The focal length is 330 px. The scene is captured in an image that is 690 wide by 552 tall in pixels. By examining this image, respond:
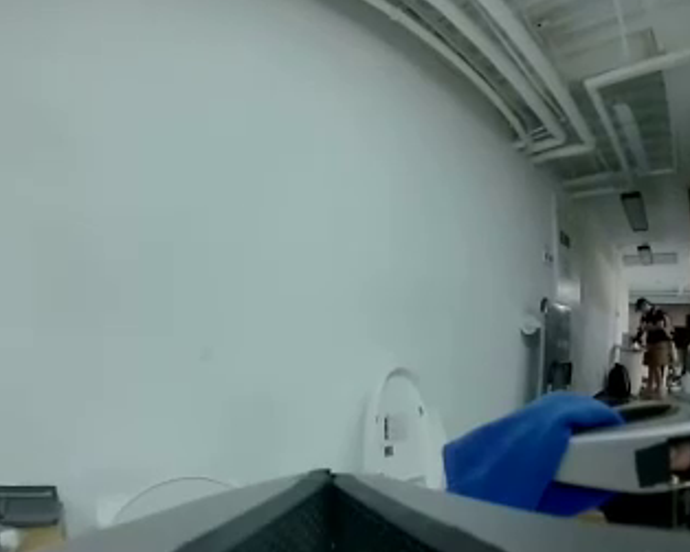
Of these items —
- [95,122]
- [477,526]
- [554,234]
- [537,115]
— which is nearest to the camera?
[477,526]

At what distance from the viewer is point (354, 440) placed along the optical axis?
1205mm

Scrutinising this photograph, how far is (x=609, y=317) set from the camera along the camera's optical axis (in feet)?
14.57

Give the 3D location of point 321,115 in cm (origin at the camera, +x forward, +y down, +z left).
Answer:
(124.0, -62.7, 8.3)

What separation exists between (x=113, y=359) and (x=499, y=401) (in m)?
2.13

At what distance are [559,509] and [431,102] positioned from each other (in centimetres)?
195.5

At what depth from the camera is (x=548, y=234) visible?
2.71 meters

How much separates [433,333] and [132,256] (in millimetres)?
1303

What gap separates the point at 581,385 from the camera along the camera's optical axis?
132.33 inches

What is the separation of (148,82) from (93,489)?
1.19 metres

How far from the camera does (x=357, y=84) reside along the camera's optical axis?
137.5cm

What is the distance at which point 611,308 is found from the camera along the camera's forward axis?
179.65 inches

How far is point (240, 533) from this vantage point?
2.31 inches

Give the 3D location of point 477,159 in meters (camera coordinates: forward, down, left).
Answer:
(1.979, -0.730, -0.826)

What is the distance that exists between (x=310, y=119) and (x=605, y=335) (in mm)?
5206

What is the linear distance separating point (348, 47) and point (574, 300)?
127.02 inches

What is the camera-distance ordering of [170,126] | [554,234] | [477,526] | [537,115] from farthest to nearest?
[554,234], [537,115], [170,126], [477,526]

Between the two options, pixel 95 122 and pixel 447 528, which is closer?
pixel 447 528

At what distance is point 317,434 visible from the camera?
110.0 centimetres

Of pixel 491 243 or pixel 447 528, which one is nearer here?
pixel 447 528

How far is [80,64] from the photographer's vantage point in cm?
71.5

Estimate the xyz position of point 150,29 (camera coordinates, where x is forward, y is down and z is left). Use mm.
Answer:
(844, -809, 599)

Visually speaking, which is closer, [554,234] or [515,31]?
[515,31]
